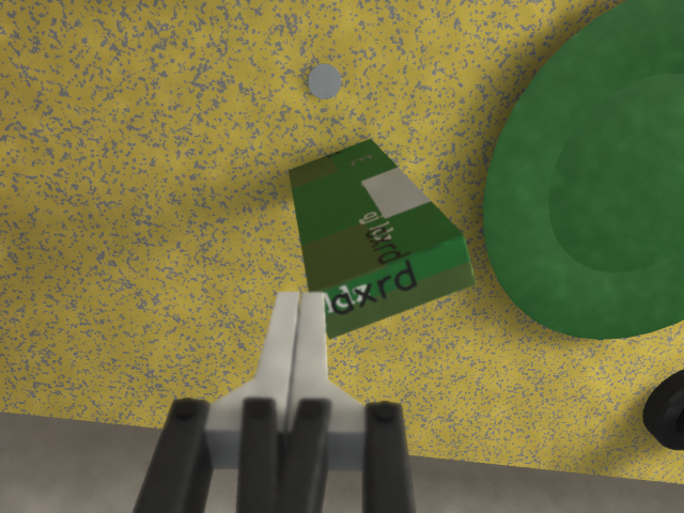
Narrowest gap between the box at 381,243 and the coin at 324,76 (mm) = 34
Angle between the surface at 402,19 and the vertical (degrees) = 90
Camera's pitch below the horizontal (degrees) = 64
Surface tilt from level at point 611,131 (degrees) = 0
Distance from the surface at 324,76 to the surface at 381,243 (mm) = 165
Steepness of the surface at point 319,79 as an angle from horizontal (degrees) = 0
